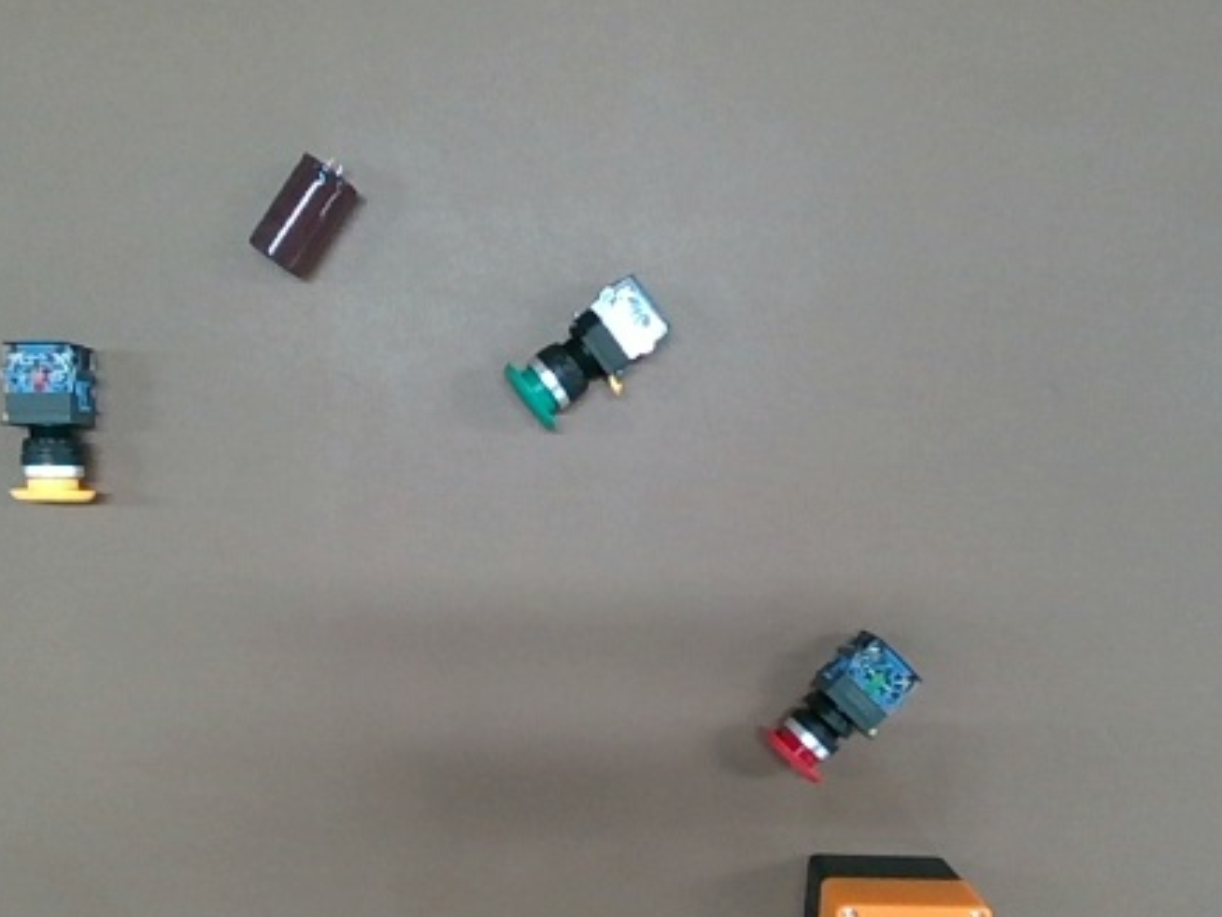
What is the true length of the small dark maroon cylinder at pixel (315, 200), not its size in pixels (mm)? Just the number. 53
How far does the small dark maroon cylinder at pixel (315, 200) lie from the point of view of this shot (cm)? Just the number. 51
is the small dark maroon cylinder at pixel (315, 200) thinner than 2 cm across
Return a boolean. false
